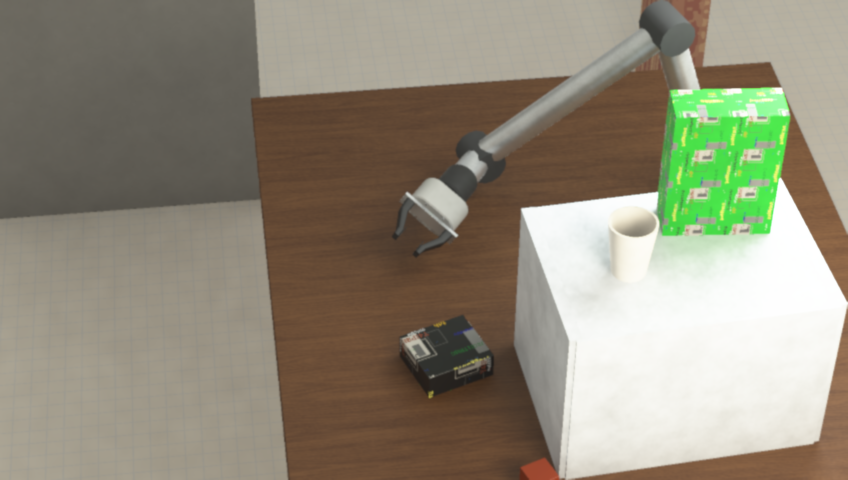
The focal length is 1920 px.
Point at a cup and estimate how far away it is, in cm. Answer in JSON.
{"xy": [631, 241], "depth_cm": 250.2}
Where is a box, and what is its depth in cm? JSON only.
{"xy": [721, 161], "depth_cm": 255.0}
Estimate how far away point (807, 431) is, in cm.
268.3
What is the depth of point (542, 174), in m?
3.152
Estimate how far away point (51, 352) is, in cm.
378.3
